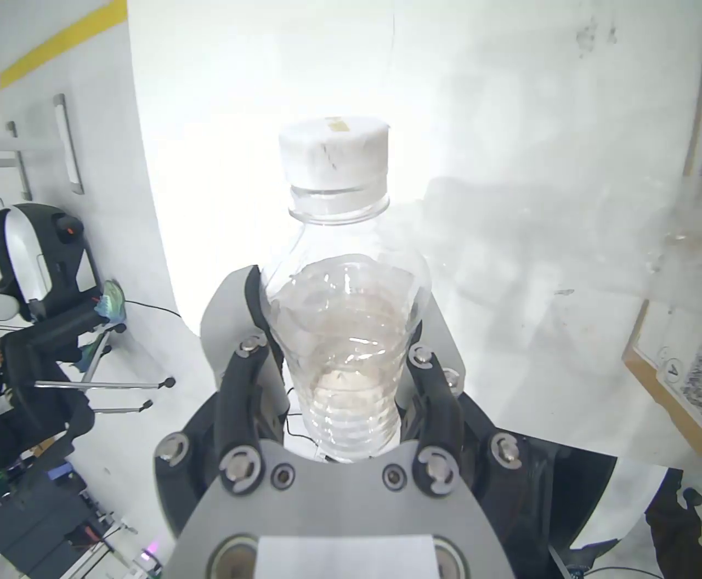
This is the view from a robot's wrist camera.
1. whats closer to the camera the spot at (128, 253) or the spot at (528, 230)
The spot at (528, 230)
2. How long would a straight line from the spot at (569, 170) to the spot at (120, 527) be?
571.7 cm
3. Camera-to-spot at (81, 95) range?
110.4 cm
